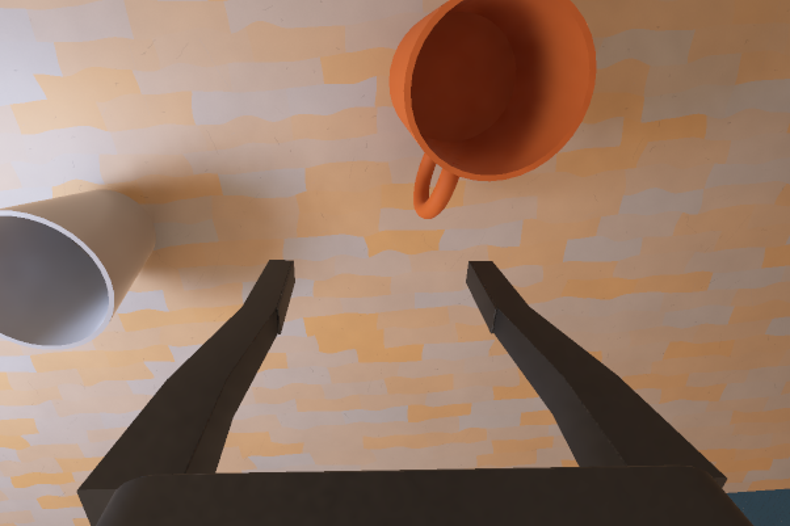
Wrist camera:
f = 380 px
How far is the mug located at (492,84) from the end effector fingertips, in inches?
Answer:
6.6 in in a straight line.
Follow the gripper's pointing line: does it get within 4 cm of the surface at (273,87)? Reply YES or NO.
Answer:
NO
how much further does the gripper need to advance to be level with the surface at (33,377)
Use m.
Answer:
Estimated 0.139 m.
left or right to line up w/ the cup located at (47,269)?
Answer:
Left, no doubt.
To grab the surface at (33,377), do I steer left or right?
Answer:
Left for the surface at (33,377).
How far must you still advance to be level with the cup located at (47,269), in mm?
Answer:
Approximately 109 mm.
